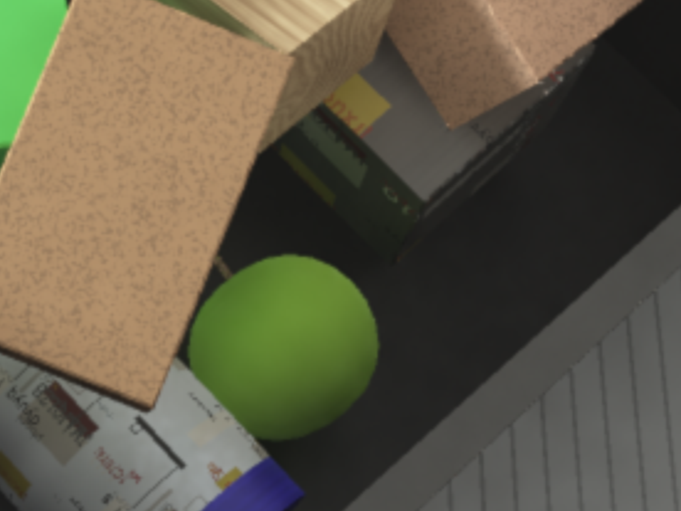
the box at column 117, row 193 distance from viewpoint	0.453m.
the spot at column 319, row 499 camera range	0.602m.
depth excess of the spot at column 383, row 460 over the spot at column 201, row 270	0.162m.
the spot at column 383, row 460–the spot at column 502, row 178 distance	0.126m.
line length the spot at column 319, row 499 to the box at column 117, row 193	0.183m.
